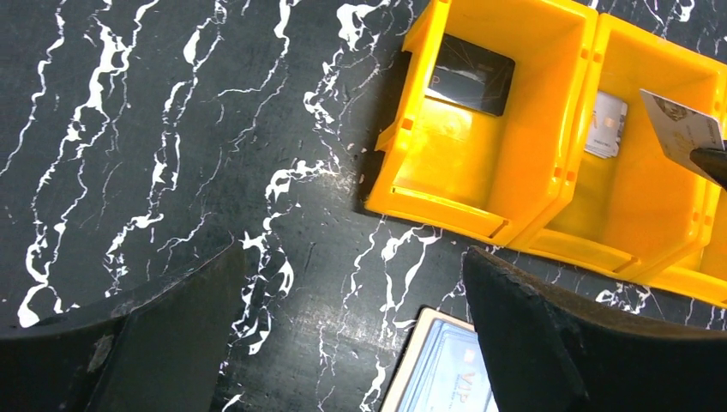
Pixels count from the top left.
Sweeping across the picture rightward, which of the white credit card at (x=687, y=130) or the black card at (x=471, y=81) gets touched first?

the black card

In this photo, which edge of the white credit card at (x=687, y=130) faces toward the black card at (x=471, y=81): right or left?

left

